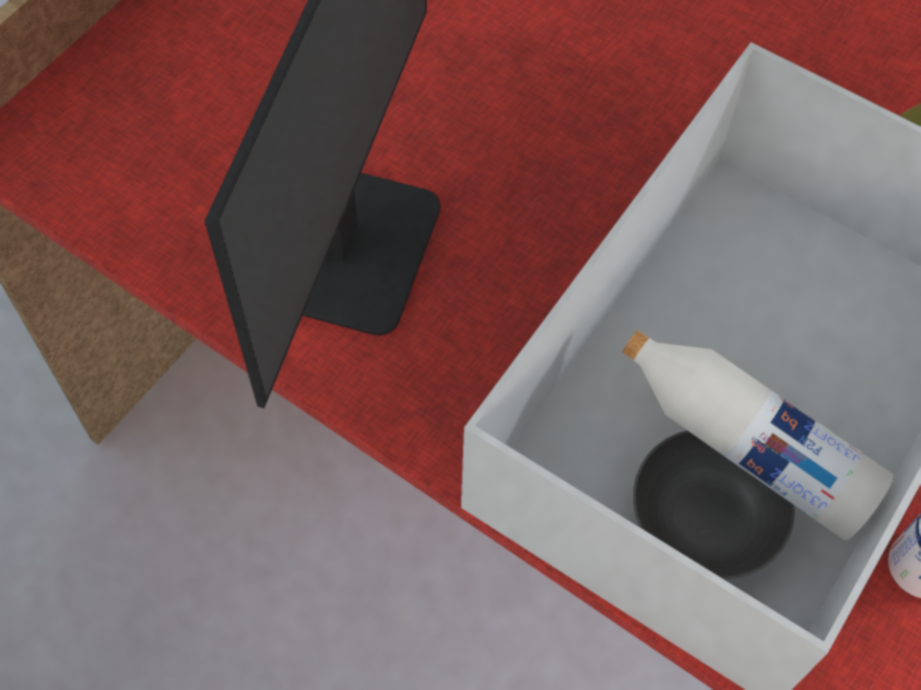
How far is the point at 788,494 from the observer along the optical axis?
4.618 feet

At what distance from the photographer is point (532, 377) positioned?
4.678 feet

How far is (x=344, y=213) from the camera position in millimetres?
1576

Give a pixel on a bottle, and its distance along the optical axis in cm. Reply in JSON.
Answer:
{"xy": [763, 433], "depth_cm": 139.2}

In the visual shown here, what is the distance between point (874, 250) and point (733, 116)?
247mm

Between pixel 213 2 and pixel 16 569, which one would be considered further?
pixel 16 569

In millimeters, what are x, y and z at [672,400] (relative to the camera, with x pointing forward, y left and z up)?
(1419, -228, -59)

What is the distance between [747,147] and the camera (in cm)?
167.6

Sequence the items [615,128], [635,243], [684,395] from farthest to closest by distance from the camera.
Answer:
[615,128] → [635,243] → [684,395]

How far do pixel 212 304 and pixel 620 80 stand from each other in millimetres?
632

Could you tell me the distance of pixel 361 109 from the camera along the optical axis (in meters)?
1.48

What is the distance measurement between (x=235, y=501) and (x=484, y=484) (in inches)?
45.84

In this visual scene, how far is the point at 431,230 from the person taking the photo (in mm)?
1664

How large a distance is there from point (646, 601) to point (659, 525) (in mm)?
122

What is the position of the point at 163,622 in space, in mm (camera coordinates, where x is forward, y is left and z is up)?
(2352, 530, -496)

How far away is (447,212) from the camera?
168.8 centimetres

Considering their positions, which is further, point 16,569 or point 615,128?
point 16,569

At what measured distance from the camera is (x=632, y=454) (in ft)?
5.02
